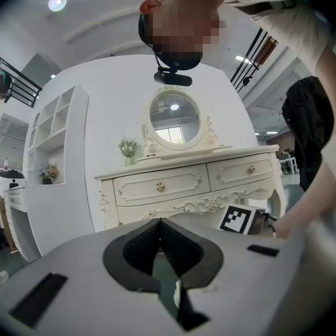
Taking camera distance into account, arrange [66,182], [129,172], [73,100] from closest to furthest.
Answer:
[129,172] < [66,182] < [73,100]

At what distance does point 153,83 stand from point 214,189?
1203 millimetres

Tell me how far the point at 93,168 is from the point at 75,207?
0.410 meters

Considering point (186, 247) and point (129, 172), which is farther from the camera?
point (129, 172)

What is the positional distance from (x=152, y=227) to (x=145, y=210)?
0.989 feet

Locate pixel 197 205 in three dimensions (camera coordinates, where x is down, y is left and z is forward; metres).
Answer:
(0.149, -0.120, 0.384)

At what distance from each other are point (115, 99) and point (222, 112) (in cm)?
117.2

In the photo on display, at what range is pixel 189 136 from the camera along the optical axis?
0.858 metres

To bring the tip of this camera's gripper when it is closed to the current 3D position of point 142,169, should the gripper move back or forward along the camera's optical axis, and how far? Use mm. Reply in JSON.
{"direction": "forward", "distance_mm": 257}

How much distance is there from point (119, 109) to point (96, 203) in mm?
991

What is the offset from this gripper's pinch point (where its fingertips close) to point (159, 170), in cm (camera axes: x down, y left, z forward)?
(-4.2, 2.8, 27.9)

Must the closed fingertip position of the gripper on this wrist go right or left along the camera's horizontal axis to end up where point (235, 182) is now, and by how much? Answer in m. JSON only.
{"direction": "right", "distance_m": 0.301}

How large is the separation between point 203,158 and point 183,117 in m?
0.648

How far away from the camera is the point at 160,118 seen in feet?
2.839

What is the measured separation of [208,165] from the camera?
0.409 meters

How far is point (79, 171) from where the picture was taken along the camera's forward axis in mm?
752

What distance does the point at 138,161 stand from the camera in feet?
2.266

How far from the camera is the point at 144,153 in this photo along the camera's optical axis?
798mm

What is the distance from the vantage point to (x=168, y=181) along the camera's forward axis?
0.389 metres

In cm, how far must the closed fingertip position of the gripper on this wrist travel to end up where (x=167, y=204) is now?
28.1

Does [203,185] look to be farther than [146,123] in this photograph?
No

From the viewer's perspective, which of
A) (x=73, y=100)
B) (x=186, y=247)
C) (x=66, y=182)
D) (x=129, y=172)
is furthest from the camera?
(x=73, y=100)

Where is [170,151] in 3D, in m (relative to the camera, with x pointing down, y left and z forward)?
(-0.133, -0.020, 0.811)

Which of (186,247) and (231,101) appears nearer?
(186,247)

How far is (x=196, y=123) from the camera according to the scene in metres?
0.870

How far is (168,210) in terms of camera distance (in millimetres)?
370

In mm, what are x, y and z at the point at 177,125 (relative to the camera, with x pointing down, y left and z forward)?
(-387, -92, 868)
